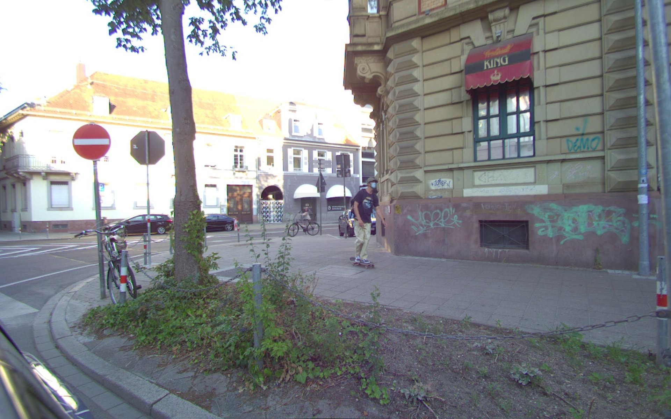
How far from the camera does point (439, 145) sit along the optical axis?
7.71 m

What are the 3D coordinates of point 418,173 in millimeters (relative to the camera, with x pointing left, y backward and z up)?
(-1988, -7819, 762)

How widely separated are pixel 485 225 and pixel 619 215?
2.11 metres

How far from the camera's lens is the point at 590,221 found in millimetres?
6022

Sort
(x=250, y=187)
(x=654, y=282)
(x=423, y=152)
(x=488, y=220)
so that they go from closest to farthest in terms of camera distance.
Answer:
(x=654, y=282) < (x=488, y=220) < (x=423, y=152) < (x=250, y=187)

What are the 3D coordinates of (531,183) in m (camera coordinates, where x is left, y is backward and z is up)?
(-3.83, -6.64, 0.45)

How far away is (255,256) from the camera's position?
30.9ft

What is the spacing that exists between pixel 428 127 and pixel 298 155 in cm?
3182

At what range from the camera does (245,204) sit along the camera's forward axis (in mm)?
33365

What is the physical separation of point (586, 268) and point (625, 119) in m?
2.49

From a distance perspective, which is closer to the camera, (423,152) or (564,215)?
(564,215)

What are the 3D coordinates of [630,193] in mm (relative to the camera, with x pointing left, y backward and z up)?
(-4945, -5739, 243)

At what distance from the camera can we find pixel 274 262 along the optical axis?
805 cm

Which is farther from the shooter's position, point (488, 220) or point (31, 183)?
point (31, 183)

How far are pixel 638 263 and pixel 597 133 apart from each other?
2.20m

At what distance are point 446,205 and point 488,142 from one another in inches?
59.2

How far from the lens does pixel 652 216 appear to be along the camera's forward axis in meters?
5.37

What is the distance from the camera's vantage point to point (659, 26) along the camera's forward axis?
54.7 inches

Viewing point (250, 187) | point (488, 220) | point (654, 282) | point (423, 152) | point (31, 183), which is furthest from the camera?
point (250, 187)

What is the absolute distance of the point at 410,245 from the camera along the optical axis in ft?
26.0

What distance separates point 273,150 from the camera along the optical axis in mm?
34950

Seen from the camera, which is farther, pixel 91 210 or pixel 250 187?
pixel 250 187

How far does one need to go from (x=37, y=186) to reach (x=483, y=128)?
29.8 m
